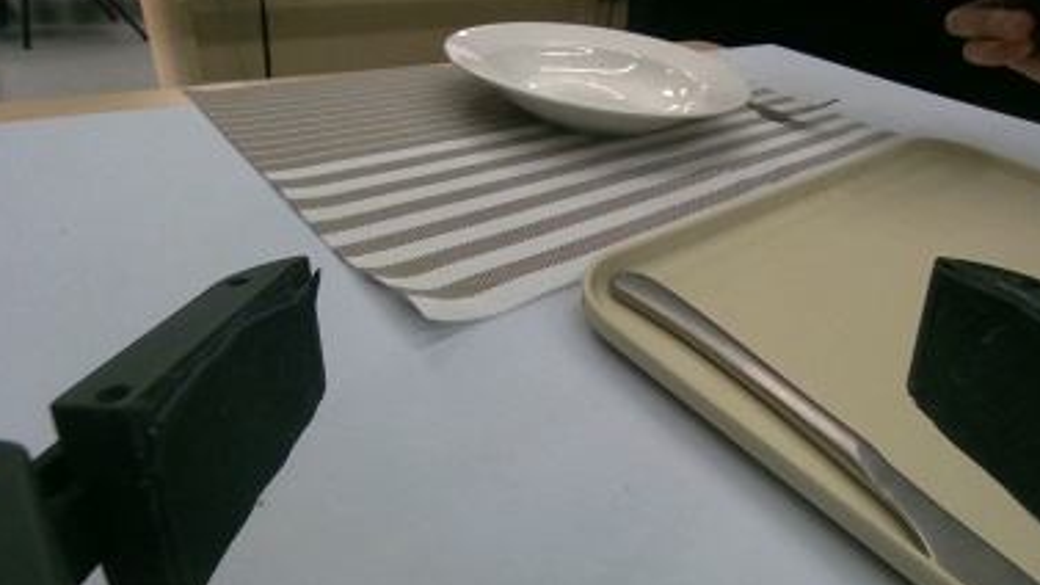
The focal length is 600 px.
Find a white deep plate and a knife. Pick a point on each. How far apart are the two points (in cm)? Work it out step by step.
White deep plate: at (611, 81), depth ~ 47.4 cm
Knife: at (947, 542), depth ~ 15.6 cm
Difference in the image plane ~ 22.7 cm
Depth difference = 47.4 - 15.6 = 31.8 cm
Straight-line distance = sqrt(difference in the image plane**2 + depth difference**2) = sqrt(22.7**2 + 31.8**2) = 39.1 cm
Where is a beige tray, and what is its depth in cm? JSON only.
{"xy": [801, 266], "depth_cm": 27.7}
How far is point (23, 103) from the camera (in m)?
0.368
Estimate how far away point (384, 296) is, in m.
0.224
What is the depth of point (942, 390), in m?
0.087
